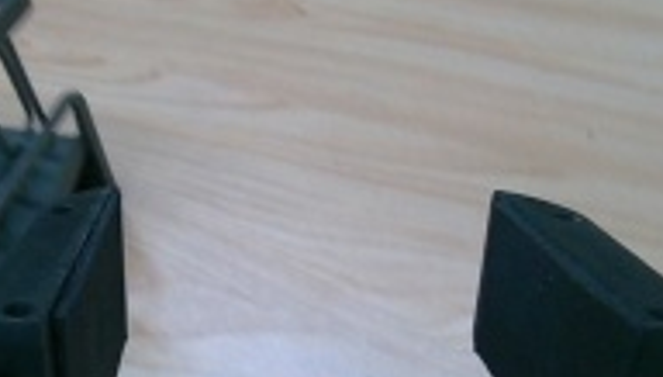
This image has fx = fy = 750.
(1) Which one is more distant from the lens: pixel 633,178 or pixel 536,57?
Solution: Pixel 536,57.
(2) how much farther is pixel 637,133 compared to pixel 412,357
Solution: About 60 millimeters.
(3) From pixel 637,133, how far is pixel 633,178?
Solution: About 23 millimeters.
(4) Guess how far pixel 202,278 is from the lens.
Solution: About 262 millimeters.
(5) How far off is pixel 609,133 from whoever took this picture?
Solution: About 298 millimeters.
(6) Camera-to-pixel 385,60 range?
Solution: About 335 millimeters.
(7) What distance is there between pixel 609,133 and pixel 536,57?
Solution: About 51 millimeters.
(8) Distance between pixel 385,60 and pixel 412,357 please
Solution: About 146 millimeters.
